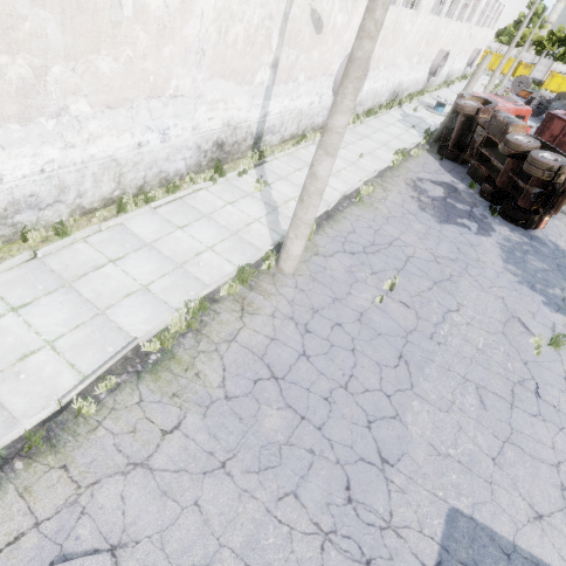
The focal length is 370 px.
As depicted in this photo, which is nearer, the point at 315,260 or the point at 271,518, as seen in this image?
the point at 271,518

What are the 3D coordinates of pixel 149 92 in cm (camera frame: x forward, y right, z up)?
(825, -311, 442)

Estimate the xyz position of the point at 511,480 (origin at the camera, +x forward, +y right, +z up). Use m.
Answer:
(6.82, 3.89, -3.32)

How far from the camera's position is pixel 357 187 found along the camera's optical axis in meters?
13.8

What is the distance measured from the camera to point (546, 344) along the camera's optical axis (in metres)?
9.85

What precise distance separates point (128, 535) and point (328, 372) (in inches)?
158

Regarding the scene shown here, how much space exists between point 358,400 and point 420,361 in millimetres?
1963

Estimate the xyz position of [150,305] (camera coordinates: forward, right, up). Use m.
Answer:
(7.34, -2.61, -0.42)

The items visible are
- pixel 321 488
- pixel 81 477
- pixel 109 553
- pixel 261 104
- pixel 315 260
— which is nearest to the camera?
pixel 109 553

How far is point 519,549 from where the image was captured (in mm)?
6033

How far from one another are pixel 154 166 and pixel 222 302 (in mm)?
4536

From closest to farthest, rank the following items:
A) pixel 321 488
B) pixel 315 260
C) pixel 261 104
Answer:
pixel 321 488 < pixel 315 260 < pixel 261 104

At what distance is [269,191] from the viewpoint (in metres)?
11.9

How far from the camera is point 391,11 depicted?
16820 mm

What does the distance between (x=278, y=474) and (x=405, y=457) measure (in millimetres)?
2225

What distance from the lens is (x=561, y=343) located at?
9.60m

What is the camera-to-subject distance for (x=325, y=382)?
721cm

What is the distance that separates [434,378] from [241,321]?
13.6ft

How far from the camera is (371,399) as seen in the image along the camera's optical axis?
722 cm

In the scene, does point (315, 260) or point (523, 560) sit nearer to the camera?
point (523, 560)

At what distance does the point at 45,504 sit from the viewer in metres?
4.81

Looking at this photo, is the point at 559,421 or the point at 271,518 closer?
the point at 271,518

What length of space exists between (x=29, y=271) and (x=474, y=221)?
46.7 ft
